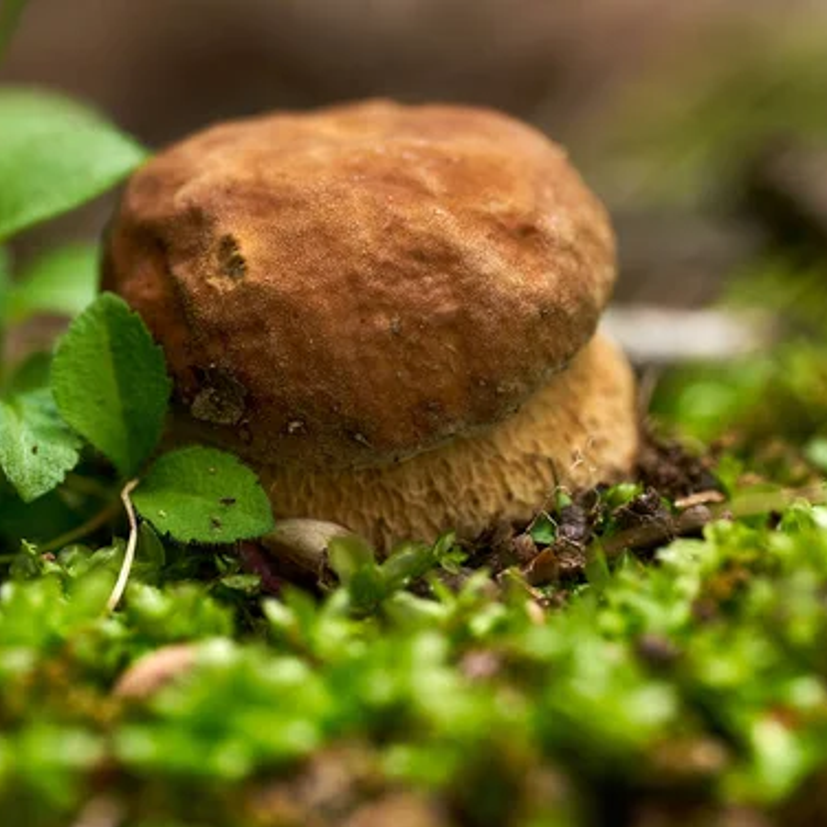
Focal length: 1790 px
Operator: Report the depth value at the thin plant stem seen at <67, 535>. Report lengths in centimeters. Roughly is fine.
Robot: 20 cm
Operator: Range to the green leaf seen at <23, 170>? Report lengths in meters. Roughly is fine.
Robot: 0.22 m
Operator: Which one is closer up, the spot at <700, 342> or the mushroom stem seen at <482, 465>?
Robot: the mushroom stem seen at <482, 465>
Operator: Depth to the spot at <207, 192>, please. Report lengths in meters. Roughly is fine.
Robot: 0.20 m
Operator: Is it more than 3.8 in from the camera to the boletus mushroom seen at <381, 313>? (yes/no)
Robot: yes
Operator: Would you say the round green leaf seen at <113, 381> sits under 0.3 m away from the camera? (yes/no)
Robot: yes
